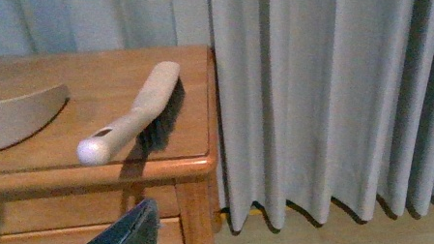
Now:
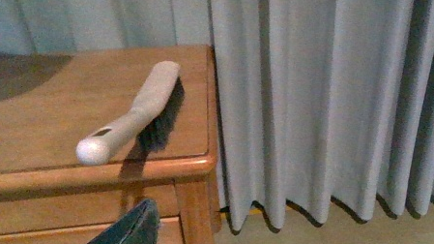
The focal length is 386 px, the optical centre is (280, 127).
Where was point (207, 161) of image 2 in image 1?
[207, 161]
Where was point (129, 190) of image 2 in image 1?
[129, 190]
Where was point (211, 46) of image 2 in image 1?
[211, 47]
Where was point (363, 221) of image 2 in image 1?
[364, 221]
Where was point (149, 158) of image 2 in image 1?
[149, 158]
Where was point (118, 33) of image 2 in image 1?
[118, 33]
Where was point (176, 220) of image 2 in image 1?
[176, 220]
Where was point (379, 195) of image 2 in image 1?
[379, 195]
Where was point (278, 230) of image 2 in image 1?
[279, 231]
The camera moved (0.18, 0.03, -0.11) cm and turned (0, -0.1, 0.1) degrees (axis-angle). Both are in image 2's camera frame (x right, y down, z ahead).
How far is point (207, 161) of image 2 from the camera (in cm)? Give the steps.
Match in image 1: (207, 161)
Lens distortion: small
With the camera's turn undone = (207, 161) rotated by (0, 0.1, -0.1) degrees = (208, 161)
Parallax in x = 208 - 207 = 1 px, too small to triangulate
Depth by eye ~ 43.5 cm
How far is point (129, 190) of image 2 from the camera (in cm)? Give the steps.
Match in image 1: (129, 190)
Lens distortion: small
With the camera's turn undone = (129, 190) rotated by (0, 0.1, -0.1) degrees = (130, 190)
Parallax in x = 130 - 129 = 1 px, too small to triangulate
Depth by eye ~ 43.9 cm
